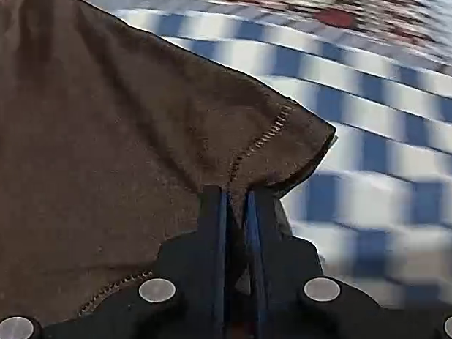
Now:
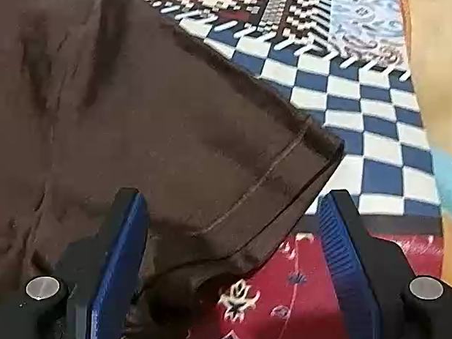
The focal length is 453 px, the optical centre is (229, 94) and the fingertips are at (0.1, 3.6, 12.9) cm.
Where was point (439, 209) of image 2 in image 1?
out of view
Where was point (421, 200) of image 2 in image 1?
out of view
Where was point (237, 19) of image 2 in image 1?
[334, 23]
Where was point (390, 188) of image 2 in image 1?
out of view
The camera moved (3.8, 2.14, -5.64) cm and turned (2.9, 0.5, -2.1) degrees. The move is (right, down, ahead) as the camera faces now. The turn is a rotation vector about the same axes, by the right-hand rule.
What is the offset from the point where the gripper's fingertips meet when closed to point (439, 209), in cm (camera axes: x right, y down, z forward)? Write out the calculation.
Same point in image 1: out of view, so can't triangulate
Depth ~ 13.6 cm
Right of the camera ~ 7.0 cm
Down from the camera ~ 3.8 cm
From the fingertips = (right, down, depth) - fingertips = (7.0, 3.8, 13.6) - (0.1, 3.6, 12.9) = (6.9, 0.2, 0.7) cm
Would closing now pinch that exact spot? no
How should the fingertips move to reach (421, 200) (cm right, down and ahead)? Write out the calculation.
Same point in image 1: out of view, so can't triangulate
Depth ~ 13.9 cm
Right of the camera ~ 6.4 cm
Down from the camera ~ 3.5 cm
From the fingertips = (right, down, depth) - fingertips = (6.4, 3.5, 13.9) - (0.1, 3.6, 12.9) = (6.3, -0.1, 1.0) cm
Would closing now pinch that exact spot? no
